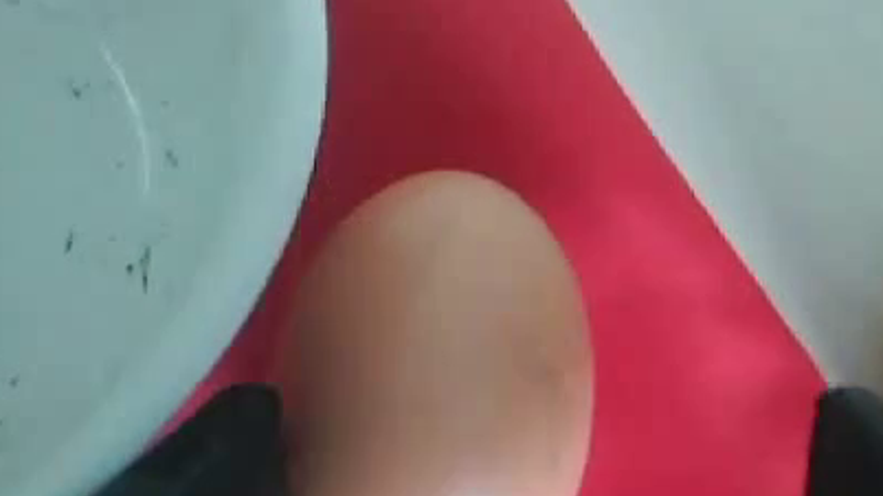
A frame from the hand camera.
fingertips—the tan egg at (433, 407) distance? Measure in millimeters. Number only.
15
